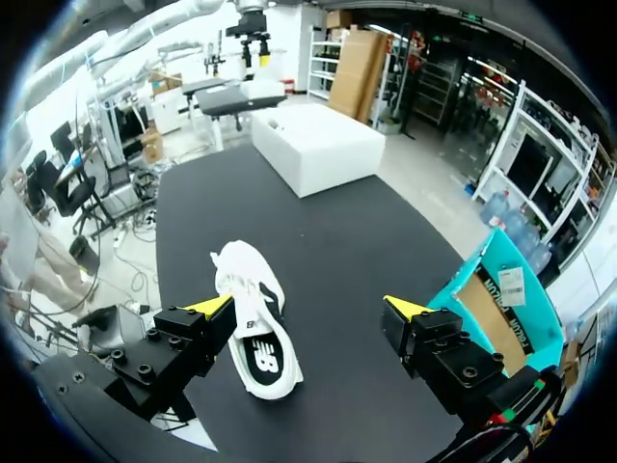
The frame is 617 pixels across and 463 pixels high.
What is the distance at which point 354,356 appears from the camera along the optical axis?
11.65 inches

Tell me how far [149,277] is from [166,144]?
240.6cm

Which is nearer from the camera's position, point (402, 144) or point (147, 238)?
point (147, 238)

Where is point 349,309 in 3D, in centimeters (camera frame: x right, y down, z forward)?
(7.4, 15.3, 35.7)

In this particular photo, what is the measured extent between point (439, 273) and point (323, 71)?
4940mm

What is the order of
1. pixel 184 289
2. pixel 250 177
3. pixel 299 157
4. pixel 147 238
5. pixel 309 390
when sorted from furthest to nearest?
pixel 147 238, pixel 250 177, pixel 299 157, pixel 184 289, pixel 309 390

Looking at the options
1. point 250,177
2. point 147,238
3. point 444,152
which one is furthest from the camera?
point 444,152

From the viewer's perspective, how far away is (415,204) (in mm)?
1847

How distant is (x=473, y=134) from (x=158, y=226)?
12.867 feet

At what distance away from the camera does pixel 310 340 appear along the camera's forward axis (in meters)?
0.314

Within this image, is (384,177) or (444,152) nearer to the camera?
(384,177)

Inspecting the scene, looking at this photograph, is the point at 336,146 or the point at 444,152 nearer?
the point at 336,146

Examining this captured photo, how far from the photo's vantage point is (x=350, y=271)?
0.413 meters

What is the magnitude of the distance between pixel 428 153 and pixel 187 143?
371.1cm

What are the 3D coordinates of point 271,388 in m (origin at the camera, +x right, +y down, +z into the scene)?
(-0.051, 0.212, 0.204)

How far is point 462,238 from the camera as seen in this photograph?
1585 mm

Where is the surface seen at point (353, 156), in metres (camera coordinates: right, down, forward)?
(0.121, -0.198, 0.539)

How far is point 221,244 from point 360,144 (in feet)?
1.442

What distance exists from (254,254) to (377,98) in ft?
11.532

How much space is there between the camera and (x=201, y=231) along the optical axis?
1.464 feet

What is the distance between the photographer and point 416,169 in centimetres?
232.4

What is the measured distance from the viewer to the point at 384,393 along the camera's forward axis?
24.7 cm

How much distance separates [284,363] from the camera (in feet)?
0.737
